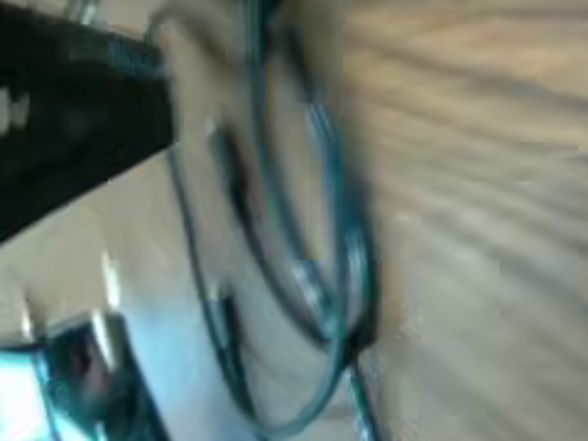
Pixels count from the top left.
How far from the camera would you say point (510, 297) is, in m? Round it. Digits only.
0.14
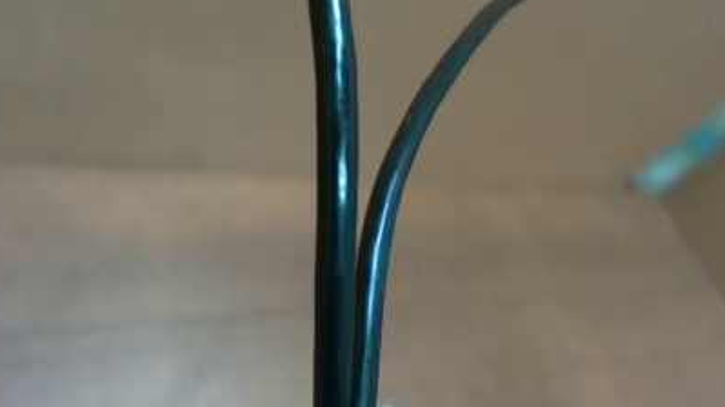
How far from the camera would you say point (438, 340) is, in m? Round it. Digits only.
0.57
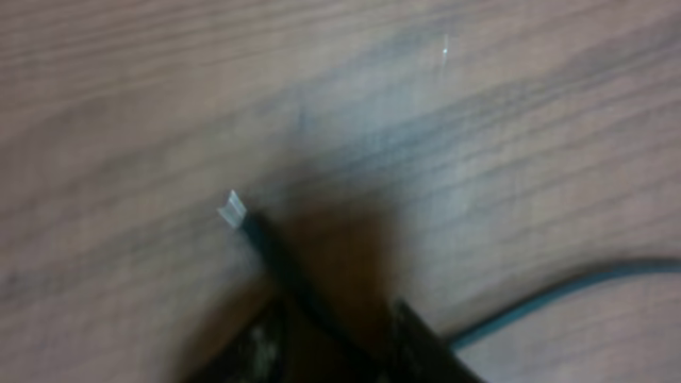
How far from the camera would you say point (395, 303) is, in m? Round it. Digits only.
0.10
